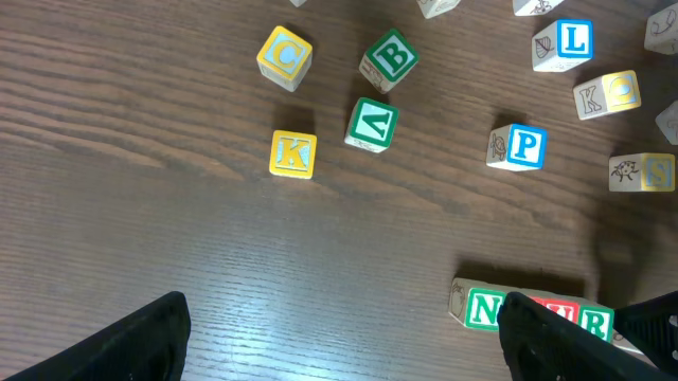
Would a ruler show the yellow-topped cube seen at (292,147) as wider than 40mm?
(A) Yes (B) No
(B) No
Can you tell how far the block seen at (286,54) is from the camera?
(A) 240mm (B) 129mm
(A) 240mm
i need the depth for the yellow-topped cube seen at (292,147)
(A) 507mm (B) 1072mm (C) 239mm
(C) 239mm
